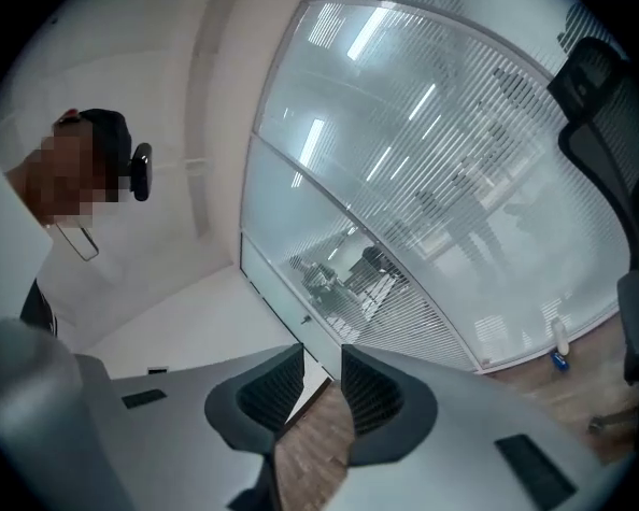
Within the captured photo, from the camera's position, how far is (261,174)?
3.352 ft

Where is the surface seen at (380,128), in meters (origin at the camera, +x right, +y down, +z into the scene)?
(0.232, -0.488, 0.517)

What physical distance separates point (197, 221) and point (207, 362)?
185.8 centimetres

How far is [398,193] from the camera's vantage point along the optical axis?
1.920 feet

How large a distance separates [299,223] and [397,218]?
0.57 m

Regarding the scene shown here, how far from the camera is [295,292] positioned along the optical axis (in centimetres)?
132.9

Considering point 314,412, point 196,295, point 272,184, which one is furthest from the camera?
point 196,295

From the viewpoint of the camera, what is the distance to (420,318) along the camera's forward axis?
707 mm

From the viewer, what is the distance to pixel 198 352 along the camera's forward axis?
4.977 ft

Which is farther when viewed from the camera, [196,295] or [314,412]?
[196,295]

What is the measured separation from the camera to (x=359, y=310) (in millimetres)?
945

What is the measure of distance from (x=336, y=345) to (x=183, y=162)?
2349 millimetres

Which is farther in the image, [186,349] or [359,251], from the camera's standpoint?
[186,349]

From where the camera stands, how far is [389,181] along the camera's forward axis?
0.59 metres

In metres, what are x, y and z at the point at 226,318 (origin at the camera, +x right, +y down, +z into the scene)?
(-1.149, 0.777, 1.763)

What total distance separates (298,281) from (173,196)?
1768 millimetres

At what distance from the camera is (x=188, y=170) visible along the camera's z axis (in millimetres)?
1372

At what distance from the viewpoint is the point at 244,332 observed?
1.74 metres

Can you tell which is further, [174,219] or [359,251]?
[174,219]

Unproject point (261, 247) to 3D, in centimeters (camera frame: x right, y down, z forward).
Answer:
(-51.9, -7.0, 142.1)

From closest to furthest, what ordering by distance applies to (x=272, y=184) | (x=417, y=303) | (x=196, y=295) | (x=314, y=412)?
(x=417, y=303)
(x=272, y=184)
(x=314, y=412)
(x=196, y=295)

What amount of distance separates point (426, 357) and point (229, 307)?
206.1 centimetres

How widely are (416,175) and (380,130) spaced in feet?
0.73
